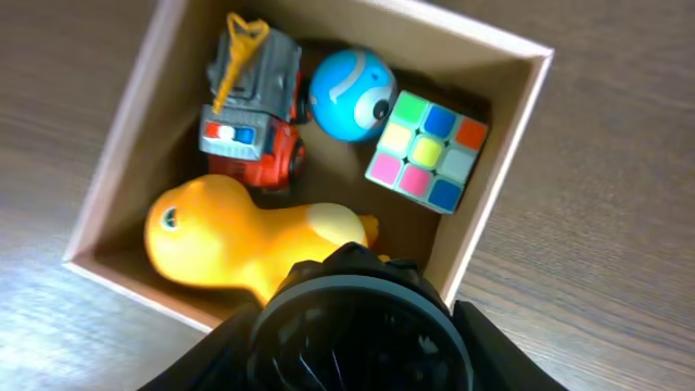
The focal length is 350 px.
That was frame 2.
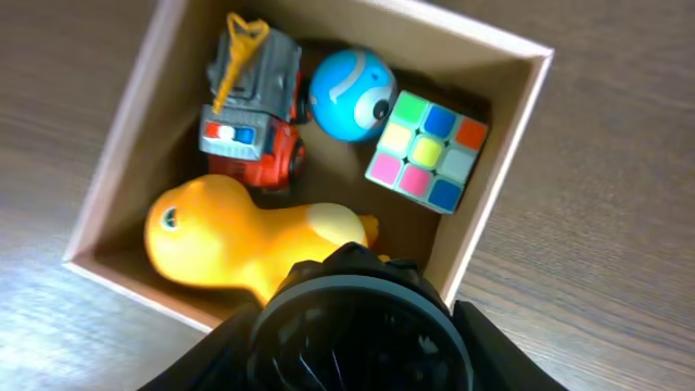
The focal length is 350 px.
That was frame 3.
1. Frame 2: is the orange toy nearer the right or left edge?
left
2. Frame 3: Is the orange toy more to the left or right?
left
